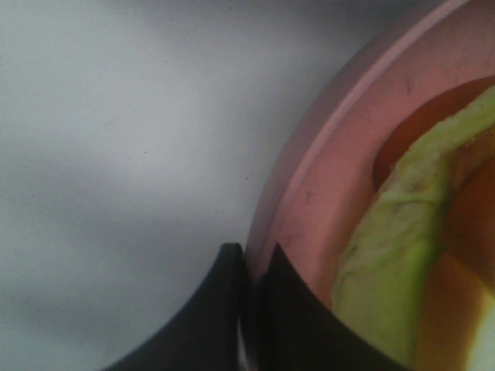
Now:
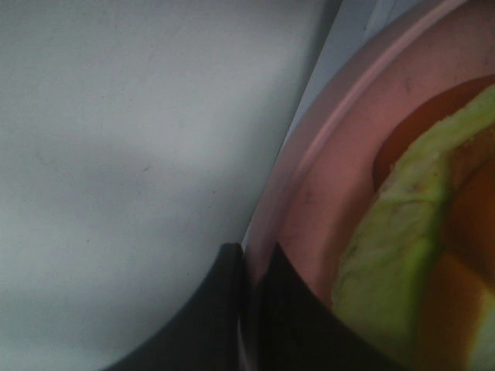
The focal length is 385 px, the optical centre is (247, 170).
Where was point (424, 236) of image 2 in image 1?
moved
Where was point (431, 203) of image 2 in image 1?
moved
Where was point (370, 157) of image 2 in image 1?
moved
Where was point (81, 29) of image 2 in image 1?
[348, 46]
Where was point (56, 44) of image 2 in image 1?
[332, 53]
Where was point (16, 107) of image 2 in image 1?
[299, 88]
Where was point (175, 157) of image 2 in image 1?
hidden
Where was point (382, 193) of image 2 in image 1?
moved
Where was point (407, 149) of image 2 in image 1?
moved
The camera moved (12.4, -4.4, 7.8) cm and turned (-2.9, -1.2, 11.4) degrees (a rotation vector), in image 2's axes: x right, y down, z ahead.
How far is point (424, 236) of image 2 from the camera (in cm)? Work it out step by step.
In image 1: it moved, so can't triangulate
Estimated depth ~ 11.6 cm
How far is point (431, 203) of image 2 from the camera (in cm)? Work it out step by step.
In image 1: it moved, so can't triangulate
Estimated depth ~ 11.5 cm
